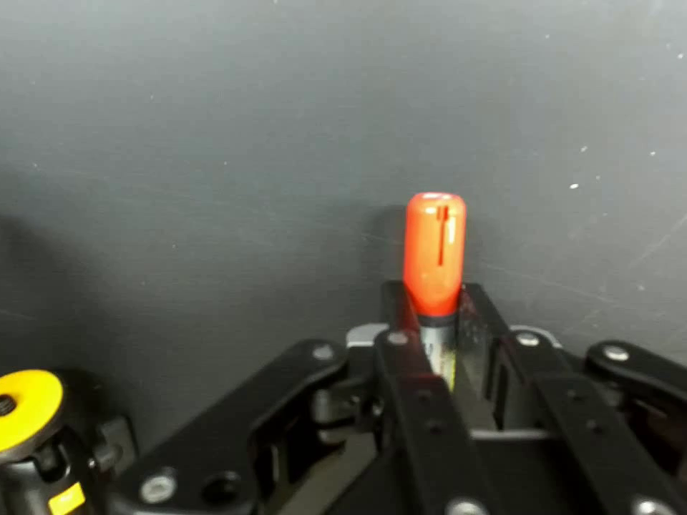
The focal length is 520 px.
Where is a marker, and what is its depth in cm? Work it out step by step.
Position in the image: (435, 215)
Endpoints: (407, 287), (459, 291)
Span in the image = sqrt((459 - 407)^2 + (291 - 287)^2) = 52 px
Real span ≈ 1.6 cm
Distance = focal length * real span / span in the image = 520 * 1.6 / 52 = 16.0 cm
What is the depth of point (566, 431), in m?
0.088
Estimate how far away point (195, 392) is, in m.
0.208
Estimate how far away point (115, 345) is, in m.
0.203
